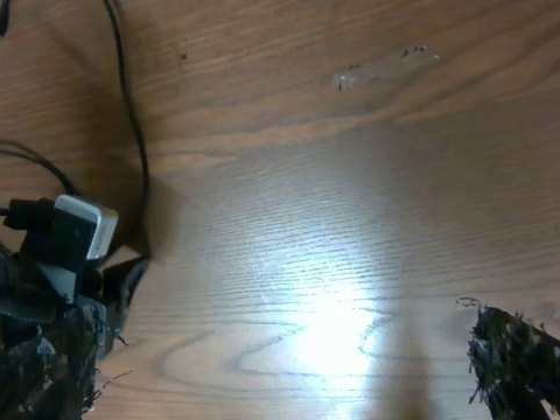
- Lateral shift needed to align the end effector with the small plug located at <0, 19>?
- 25.7cm to the left
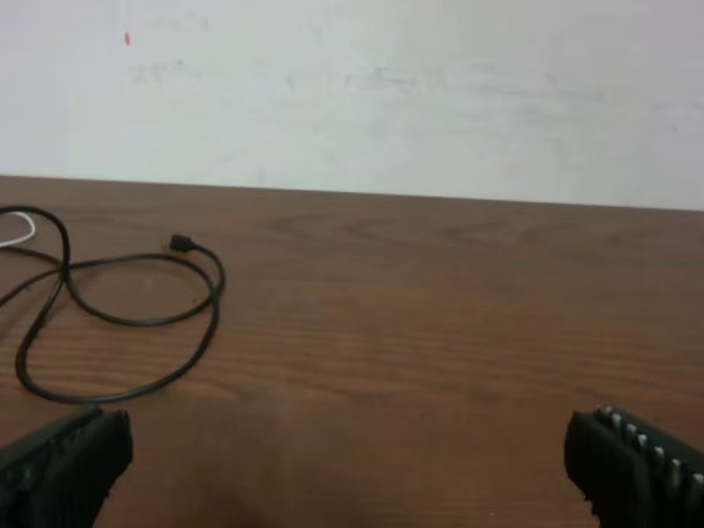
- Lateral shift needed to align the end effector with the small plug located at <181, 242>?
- 16.8cm to the left
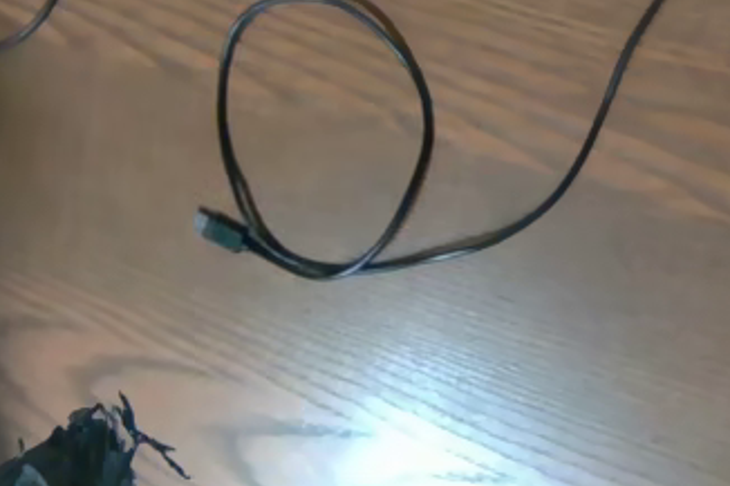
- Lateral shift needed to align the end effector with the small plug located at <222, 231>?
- 16.1cm to the left
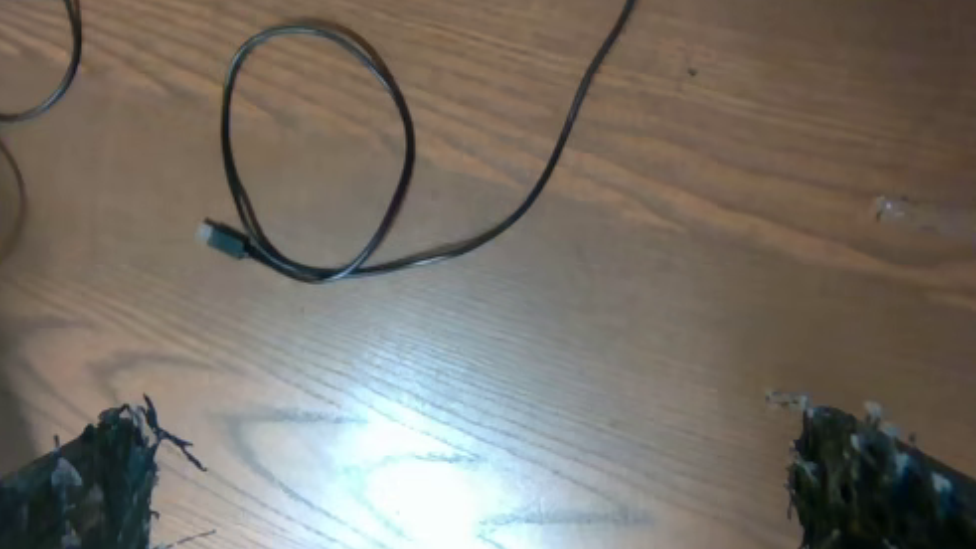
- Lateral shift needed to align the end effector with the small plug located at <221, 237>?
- 17.0cm to the left
